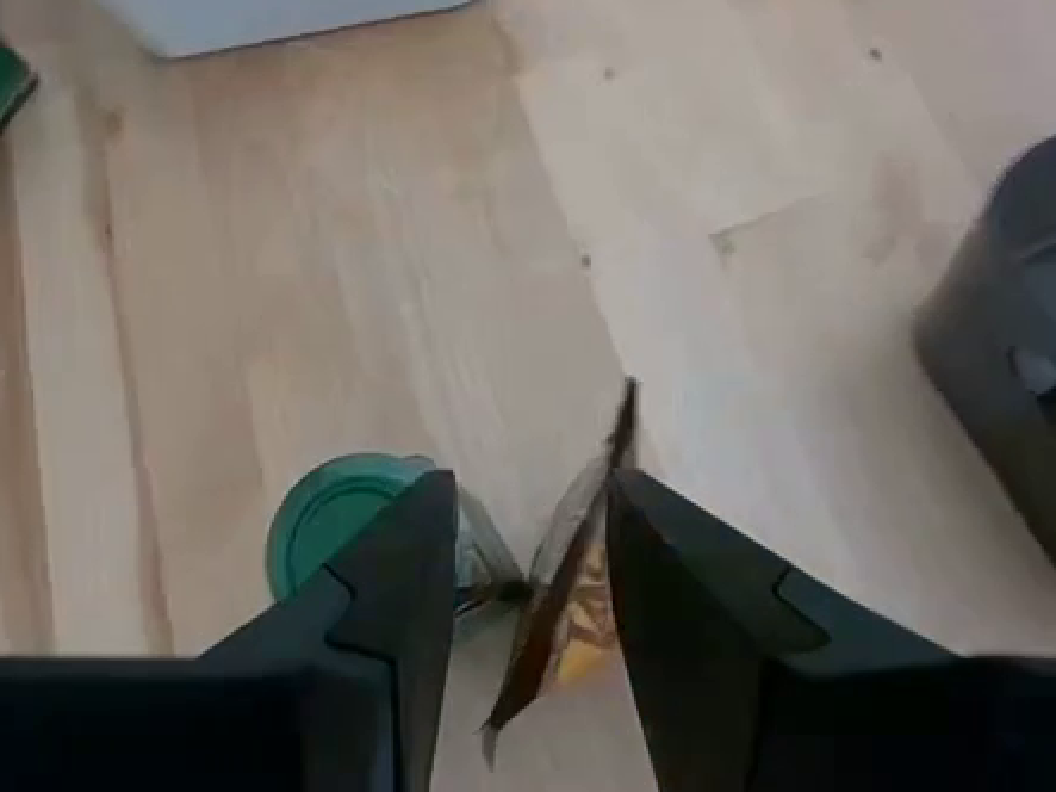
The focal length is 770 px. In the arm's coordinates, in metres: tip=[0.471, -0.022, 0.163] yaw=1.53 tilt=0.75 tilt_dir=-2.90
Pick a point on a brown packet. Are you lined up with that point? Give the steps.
Brown packet: at (566, 621)
Going straight down, the gripper lands at: (608, 584)
Gap right in the picture: about -0.004 m
Gap up in the picture: about -0.015 m
Picture right, in the arm's axes = (cos(yaw), sin(yaw)) = (cos(1.53), sin(1.53)) = (0.041, 0.999)
Picture up, in the arm's axes = (-sin(yaw), cos(yaw)) = (-0.999, 0.041)
Move = gap right * picture right + gap up * picture up = -0.004 * (0.041, 0.999) + (-0.015) * (-0.999, 0.041) = (0.015, -0.005) m
Target = tip + move = (0.471, -0.022) + (0.015, -0.005) = (0.486, -0.027) m
Length of the move = sqrt(0.015^2 + (-0.005)^2) = 0.016 m
Lined up (within 0.02 m)? 0.016 < 0.02, so yes
